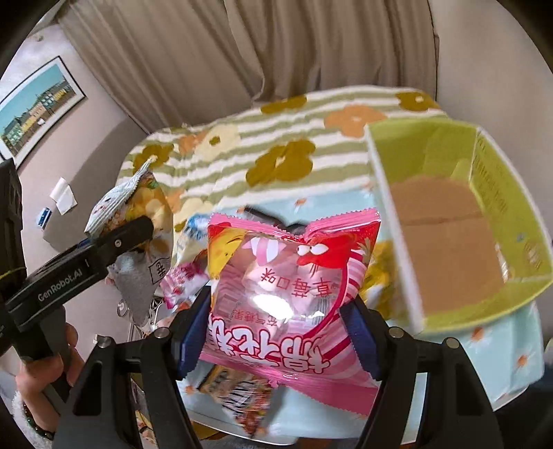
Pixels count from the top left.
1. Of pixel (x=319, y=275) and pixel (x=221, y=101), is the latter farther from the camera?
Yes
2. Say which is more distant from the camera: pixel (x=317, y=285) or pixel (x=184, y=387). Answer in a sentence.
Of the two, pixel (x=317, y=285) and pixel (x=184, y=387), the farther is pixel (x=184, y=387).
3. Distance of pixel (x=169, y=143) from the lens? (Unit: cm) Answer in a sentence.
Measured from the camera, pixel (x=169, y=143) is 115.9 centimeters away.
4. How far off is pixel (x=274, y=368) from whoever took this picture? (Unit: cm) Answer in a sentence.
In camera coordinates, pixel (x=274, y=368) has a depth of 9.5 centimeters.
5. In this picture, how far from the camera is pixel (x=267, y=232)? (Unit: cm) Answer in a sentence.
The range from the camera to pixel (x=267, y=232) is 11.9 centimeters.
